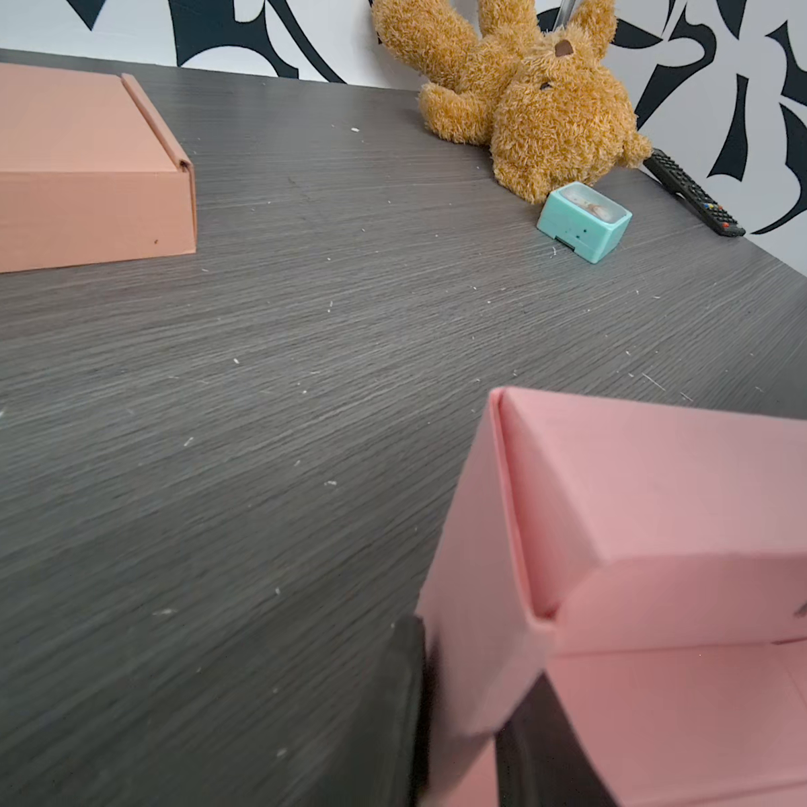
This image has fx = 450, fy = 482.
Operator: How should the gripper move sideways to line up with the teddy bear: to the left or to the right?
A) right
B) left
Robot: A) right
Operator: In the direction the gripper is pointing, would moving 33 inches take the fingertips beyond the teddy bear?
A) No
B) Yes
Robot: B) Yes
